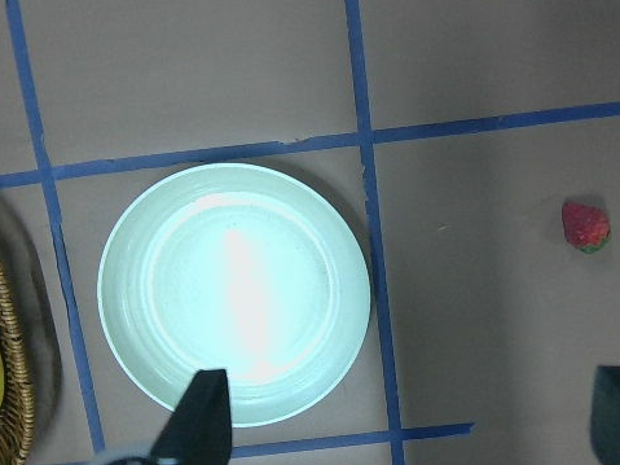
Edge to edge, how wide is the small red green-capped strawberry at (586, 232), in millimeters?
31 mm.
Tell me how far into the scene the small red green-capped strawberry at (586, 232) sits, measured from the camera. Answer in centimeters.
42.7 cm.
